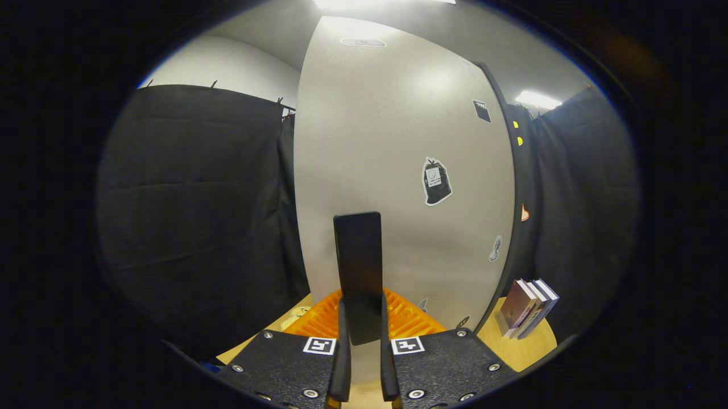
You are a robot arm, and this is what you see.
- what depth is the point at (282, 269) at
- 1.01 m
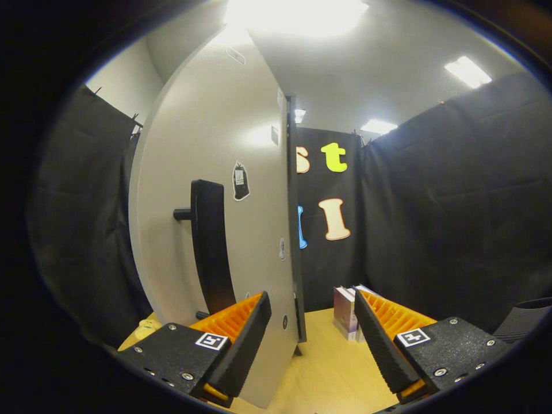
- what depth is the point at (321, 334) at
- 0.56 m
